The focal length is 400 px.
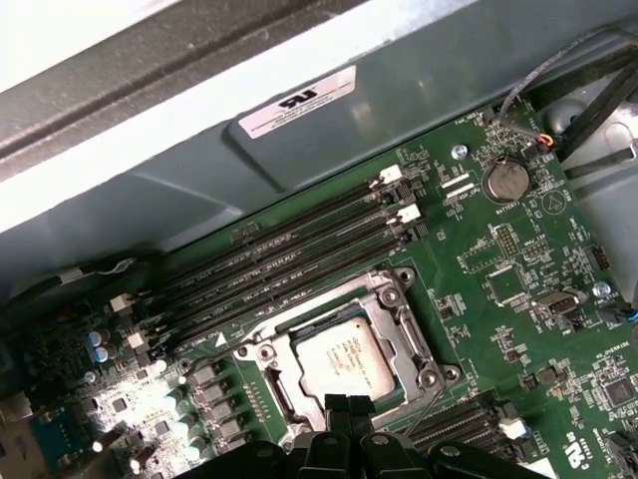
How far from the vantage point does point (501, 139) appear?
0.20 metres

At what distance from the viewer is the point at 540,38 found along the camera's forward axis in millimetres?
136

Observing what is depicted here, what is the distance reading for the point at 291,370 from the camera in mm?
201

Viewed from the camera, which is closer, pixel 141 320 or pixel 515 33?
pixel 515 33

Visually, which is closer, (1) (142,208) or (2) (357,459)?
(2) (357,459)

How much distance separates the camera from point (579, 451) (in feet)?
0.66

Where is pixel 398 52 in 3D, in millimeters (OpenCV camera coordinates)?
(19, -46, 94)

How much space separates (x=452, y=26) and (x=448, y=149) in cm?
11.6

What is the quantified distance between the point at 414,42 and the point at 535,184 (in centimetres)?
14.2

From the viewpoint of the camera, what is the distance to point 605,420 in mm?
200

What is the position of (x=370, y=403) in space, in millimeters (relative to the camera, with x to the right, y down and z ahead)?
(19, 58, 143)

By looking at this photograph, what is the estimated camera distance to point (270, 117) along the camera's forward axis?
0.10 m

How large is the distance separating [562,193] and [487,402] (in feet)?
0.37

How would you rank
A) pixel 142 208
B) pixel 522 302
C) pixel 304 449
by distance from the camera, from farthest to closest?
1. pixel 522 302
2. pixel 142 208
3. pixel 304 449

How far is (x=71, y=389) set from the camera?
0.702 ft

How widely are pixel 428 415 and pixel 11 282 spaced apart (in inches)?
7.73

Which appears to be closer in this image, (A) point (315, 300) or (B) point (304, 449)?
(B) point (304, 449)

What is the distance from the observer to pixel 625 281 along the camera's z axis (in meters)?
0.21

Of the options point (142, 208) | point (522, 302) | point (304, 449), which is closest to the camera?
point (304, 449)

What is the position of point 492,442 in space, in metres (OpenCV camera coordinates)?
(0.088, 0.100, 0.197)

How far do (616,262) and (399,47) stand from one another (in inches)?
7.75

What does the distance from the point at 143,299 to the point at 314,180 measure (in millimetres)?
109

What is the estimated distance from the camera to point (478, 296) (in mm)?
203
